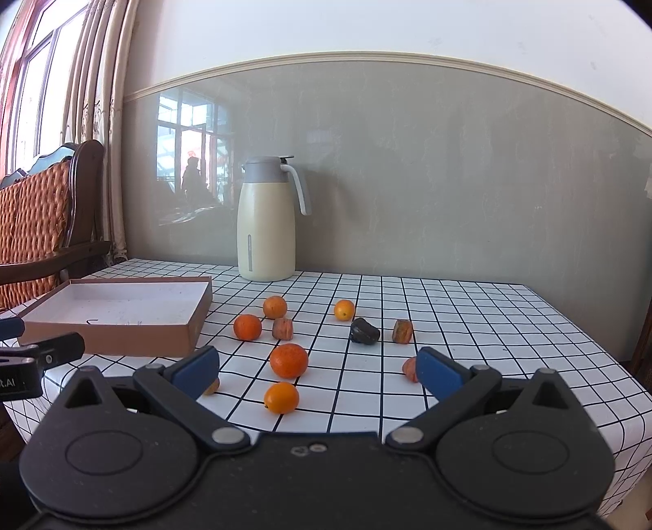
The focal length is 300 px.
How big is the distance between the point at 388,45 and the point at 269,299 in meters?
0.699

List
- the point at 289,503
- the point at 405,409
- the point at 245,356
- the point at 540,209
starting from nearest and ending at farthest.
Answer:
the point at 289,503 → the point at 405,409 → the point at 245,356 → the point at 540,209

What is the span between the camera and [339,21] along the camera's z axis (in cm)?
60.5

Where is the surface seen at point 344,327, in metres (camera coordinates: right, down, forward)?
(0.037, 0.075, 0.464)

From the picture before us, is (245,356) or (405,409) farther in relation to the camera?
(245,356)

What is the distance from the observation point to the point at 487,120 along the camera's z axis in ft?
1.973

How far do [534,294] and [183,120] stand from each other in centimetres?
104.8

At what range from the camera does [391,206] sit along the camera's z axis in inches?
27.90

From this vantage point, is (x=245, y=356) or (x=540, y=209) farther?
(x=540, y=209)

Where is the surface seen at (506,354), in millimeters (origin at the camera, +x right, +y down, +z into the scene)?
(264, 109, 363)

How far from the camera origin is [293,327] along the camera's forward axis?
461mm

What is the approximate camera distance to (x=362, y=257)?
0.755m

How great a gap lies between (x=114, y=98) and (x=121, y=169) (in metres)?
0.256

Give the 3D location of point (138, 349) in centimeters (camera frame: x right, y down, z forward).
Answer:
(-23.9, 9.4, 34.2)

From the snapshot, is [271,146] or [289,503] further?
[271,146]

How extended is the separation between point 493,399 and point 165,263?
88.3 centimetres

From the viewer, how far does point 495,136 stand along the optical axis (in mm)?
609

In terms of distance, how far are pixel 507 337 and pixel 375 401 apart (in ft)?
0.883

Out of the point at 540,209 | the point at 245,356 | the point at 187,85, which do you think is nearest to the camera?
the point at 245,356

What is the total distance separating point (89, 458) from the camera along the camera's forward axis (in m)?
0.039

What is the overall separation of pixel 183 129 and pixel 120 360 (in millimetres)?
700

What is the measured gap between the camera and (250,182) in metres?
0.624

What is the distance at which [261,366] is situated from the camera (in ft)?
1.160
